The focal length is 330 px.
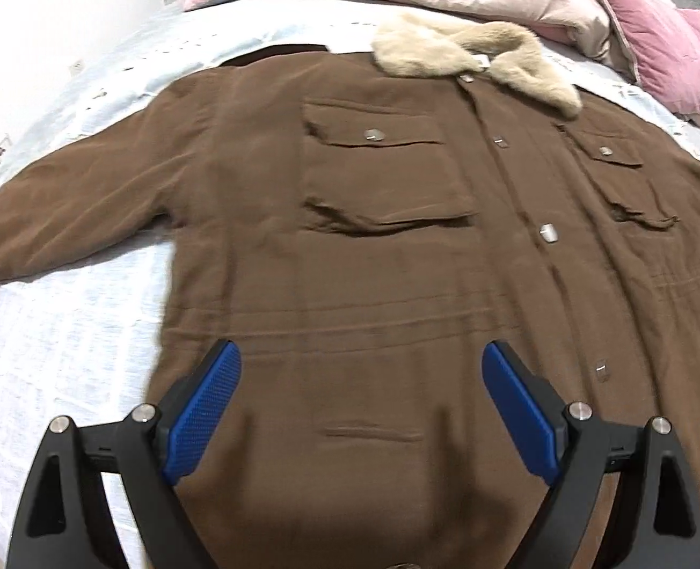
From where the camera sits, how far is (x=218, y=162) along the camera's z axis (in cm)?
20.6

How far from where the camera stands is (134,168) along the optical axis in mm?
227

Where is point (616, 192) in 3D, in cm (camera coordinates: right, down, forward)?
(25.4, -8.2, 22.8)

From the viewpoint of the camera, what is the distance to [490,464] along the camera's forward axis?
13.0 centimetres

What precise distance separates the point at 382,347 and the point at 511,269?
90 mm

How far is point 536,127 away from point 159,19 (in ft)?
2.734

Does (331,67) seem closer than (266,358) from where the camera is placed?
No

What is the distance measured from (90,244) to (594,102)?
573mm

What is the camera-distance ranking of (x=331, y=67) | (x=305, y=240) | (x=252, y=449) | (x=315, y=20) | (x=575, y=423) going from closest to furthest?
1. (x=575, y=423)
2. (x=252, y=449)
3. (x=305, y=240)
4. (x=331, y=67)
5. (x=315, y=20)

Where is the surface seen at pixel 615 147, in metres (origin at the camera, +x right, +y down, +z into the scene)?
(0.308, -0.153, 0.263)

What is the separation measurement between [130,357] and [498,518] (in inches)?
8.23

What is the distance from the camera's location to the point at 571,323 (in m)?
0.162

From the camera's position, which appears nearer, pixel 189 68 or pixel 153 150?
pixel 153 150

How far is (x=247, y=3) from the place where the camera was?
1.676 feet

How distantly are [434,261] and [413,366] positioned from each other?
0.060 m

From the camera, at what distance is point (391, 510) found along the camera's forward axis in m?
0.122

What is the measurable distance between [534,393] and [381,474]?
0.085 meters

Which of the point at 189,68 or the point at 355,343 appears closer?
the point at 355,343

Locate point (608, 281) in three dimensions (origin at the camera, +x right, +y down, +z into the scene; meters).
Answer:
(0.184, 0.001, 0.182)

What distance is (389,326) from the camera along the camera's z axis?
0.164 metres

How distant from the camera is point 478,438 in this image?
13.7 centimetres

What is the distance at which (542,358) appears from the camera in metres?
0.151

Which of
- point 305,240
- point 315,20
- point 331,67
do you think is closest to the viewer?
point 305,240
